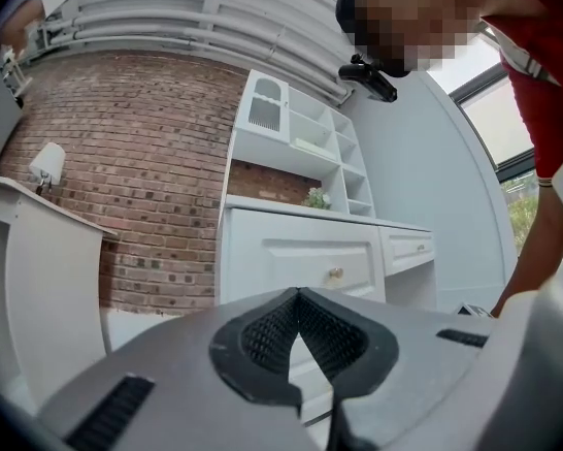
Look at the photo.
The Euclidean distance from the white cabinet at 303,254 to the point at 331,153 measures 904 mm.
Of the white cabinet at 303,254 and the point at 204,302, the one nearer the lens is the white cabinet at 303,254.
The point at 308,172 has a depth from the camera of 1079 mm.
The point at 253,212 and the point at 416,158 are 1435 mm apart.
